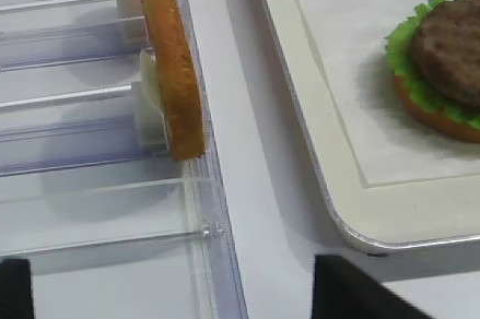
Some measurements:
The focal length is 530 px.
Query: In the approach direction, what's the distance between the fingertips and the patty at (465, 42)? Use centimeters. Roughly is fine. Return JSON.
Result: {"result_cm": 22}
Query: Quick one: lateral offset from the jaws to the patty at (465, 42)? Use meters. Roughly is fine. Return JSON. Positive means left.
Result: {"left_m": -0.18}
